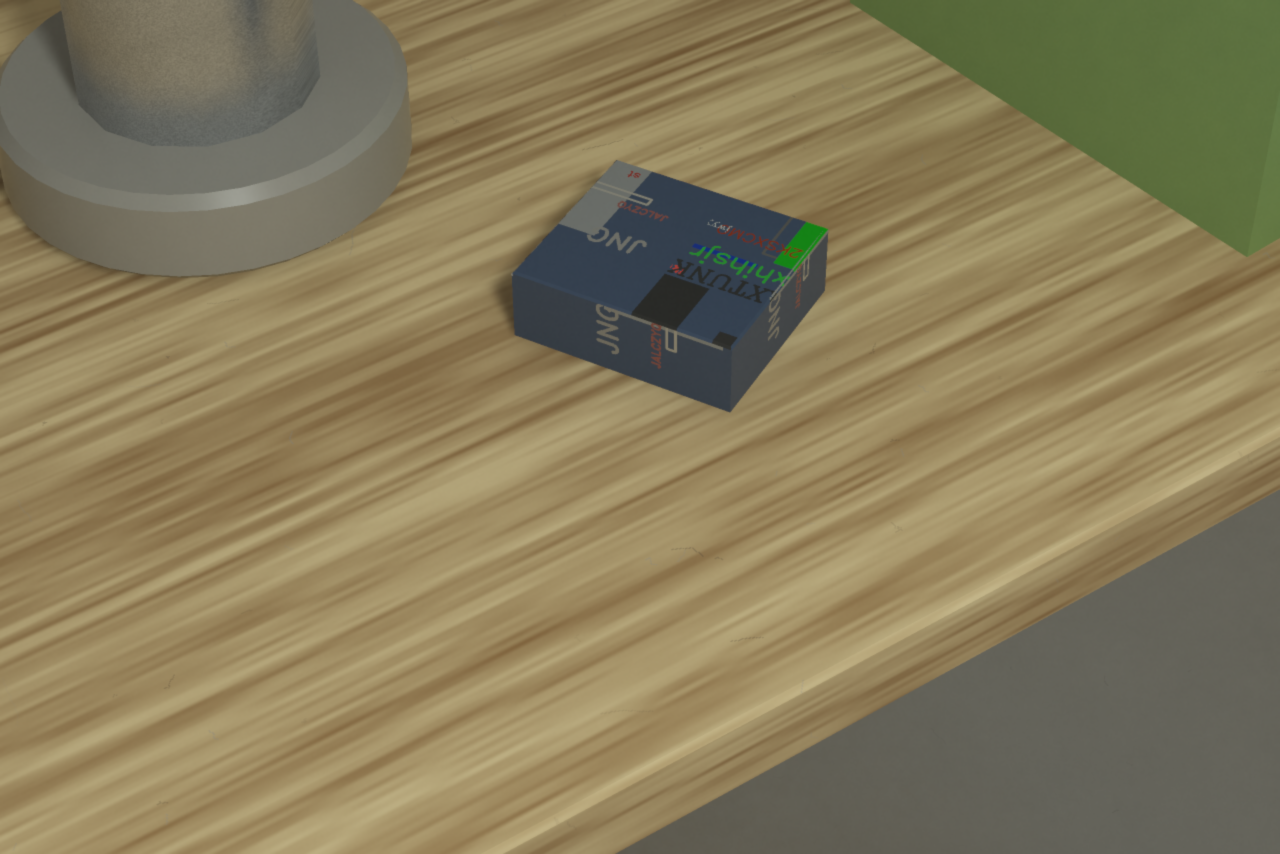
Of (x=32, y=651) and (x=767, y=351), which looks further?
(x=767, y=351)

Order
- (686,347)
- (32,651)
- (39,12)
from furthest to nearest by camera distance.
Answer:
(39,12)
(686,347)
(32,651)

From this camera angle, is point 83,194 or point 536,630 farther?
point 83,194

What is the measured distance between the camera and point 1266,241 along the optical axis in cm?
88.1

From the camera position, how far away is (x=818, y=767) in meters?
1.745

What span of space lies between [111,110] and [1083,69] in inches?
13.12

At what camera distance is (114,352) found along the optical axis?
2.769 feet

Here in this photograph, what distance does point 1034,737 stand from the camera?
176.4cm

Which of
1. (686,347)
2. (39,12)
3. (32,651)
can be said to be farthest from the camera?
(39,12)

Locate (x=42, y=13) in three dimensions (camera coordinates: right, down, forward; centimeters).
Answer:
(-22.8, -15.8, 99.0)

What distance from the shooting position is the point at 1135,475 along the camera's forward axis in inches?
31.47

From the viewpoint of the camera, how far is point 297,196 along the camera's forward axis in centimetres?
85.9

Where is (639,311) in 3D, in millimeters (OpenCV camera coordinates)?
(0, -36, 815)

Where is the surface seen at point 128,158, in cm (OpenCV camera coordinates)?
(-17.0, -8.9, 86.3)

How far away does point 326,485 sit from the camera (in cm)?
79.8

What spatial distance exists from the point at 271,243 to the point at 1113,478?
11.32 inches

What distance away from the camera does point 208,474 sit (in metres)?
0.801

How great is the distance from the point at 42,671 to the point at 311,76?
0.812ft

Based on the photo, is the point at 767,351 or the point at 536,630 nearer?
the point at 536,630

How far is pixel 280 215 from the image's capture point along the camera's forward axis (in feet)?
2.821

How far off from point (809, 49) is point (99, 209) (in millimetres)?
277

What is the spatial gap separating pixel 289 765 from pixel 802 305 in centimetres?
24.1

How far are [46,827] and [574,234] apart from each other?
0.263 meters
